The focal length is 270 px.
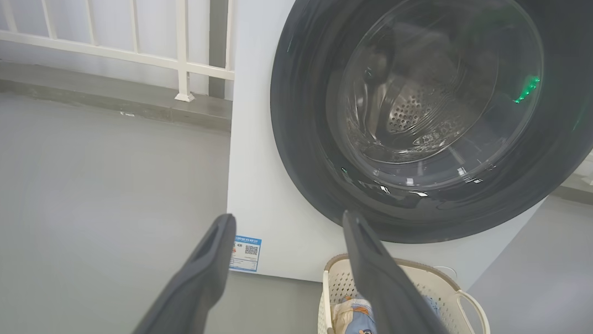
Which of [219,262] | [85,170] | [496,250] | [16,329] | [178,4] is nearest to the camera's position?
[219,262]

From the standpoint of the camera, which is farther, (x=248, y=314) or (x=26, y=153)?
(x=26, y=153)

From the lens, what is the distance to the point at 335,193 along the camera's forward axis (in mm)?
452

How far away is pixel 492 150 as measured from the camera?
1.495ft

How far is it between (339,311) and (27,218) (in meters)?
0.79

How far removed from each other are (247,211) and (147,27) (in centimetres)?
108.2

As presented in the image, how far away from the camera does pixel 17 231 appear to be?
0.60m

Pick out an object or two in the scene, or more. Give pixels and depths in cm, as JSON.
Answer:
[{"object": "white railing", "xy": [181, 39], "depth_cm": 114.4}]

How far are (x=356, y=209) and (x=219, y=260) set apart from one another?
40.3 centimetres

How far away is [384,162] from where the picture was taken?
0.50 m

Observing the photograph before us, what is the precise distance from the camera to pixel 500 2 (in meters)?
0.34

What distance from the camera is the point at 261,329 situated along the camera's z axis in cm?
51.7

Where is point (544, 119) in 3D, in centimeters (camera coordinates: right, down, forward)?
(36.9, -7.1, 39.5)

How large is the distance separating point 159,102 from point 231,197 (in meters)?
0.96

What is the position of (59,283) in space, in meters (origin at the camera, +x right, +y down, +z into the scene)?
(-0.484, 0.237, 0.517)

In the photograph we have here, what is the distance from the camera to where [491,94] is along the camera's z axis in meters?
0.43

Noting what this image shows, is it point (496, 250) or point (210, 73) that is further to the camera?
point (210, 73)

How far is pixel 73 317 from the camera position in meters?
0.47
